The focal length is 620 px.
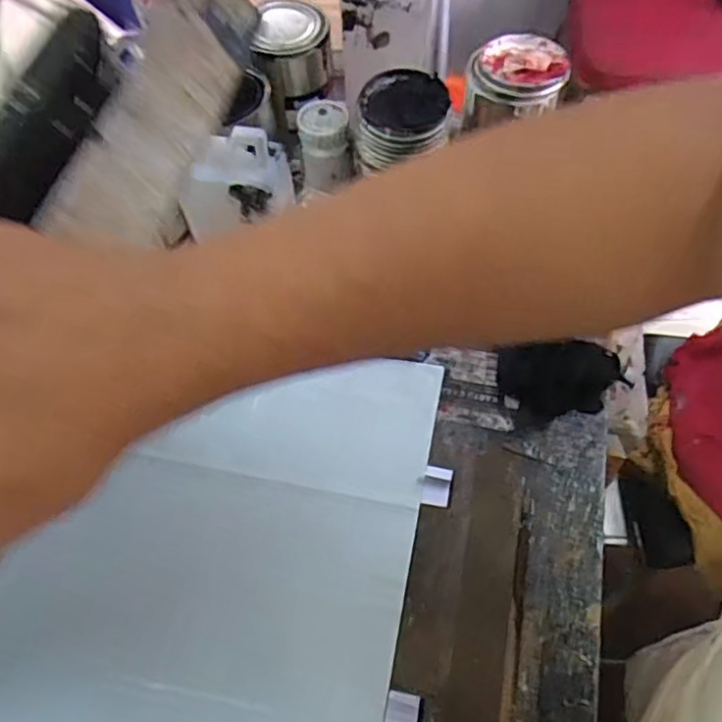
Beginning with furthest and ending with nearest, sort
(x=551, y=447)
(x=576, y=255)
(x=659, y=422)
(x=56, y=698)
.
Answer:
1. (x=659, y=422)
2. (x=551, y=447)
3. (x=56, y=698)
4. (x=576, y=255)

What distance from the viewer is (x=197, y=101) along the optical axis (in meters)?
0.288

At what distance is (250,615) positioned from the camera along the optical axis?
550 mm

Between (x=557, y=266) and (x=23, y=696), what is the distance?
54.9 centimetres

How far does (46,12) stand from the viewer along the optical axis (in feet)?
3.933

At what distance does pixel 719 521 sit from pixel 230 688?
62.6cm

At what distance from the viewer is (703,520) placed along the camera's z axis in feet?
2.548

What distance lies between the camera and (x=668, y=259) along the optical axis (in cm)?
23.3

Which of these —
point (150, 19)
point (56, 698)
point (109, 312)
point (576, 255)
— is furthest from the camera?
point (150, 19)

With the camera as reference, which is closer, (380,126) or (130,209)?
(130,209)

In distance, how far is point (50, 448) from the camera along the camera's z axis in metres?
0.175

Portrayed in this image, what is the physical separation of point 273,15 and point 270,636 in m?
0.694

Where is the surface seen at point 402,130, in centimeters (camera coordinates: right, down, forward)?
(4.6, -24.6, 67.8)

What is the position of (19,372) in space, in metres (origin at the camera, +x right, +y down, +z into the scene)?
(-0.094, 0.003, 0.174)

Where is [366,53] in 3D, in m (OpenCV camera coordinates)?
(0.007, -0.358, 0.745)

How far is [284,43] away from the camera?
73.0 cm

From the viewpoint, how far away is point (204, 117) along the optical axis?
0.289 metres

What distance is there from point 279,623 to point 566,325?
42.1cm

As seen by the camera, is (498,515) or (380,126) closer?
(498,515)

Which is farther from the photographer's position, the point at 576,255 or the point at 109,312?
the point at 576,255

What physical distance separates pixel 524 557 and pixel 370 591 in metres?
0.150

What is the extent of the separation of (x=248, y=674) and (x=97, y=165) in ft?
1.475

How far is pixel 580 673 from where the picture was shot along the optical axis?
0.516 meters
